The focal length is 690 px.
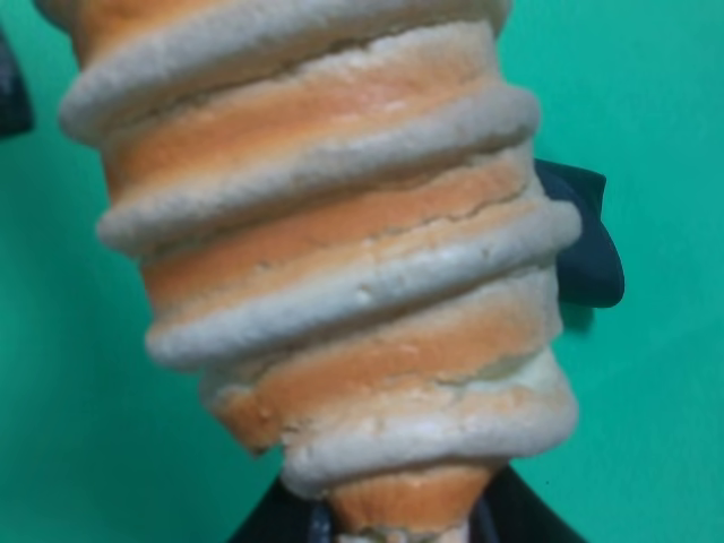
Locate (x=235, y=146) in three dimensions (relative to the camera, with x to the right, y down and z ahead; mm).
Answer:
(-14, -14, 76)

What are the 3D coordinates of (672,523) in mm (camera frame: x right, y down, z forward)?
(163, 133, 369)

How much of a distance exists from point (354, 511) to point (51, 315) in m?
0.260

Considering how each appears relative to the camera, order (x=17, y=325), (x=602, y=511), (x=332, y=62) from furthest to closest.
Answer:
1. (x=602, y=511)
2. (x=17, y=325)
3. (x=332, y=62)

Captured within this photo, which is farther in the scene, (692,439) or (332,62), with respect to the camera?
(692,439)

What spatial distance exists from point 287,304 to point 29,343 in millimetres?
261

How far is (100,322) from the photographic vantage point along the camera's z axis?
0.999 ft

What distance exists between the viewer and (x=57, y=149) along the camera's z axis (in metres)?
0.303

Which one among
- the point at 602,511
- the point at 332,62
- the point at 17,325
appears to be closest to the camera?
the point at 332,62

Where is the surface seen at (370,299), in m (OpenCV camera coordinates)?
(0.001, 0.003, 0.073)

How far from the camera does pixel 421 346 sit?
75 millimetres

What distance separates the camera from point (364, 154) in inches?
2.85

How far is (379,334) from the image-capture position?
0.076m

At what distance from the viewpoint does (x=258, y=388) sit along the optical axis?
79 mm

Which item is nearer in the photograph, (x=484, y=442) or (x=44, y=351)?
(x=484, y=442)

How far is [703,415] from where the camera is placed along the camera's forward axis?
1.241ft

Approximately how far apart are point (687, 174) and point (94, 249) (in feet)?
1.021

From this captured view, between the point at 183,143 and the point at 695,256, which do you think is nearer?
the point at 183,143

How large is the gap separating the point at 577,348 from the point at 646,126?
12.9 centimetres

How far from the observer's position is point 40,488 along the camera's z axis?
0.967ft

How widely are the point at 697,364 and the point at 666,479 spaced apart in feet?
0.209

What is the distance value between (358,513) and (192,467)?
255 millimetres

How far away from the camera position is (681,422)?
1.229 ft
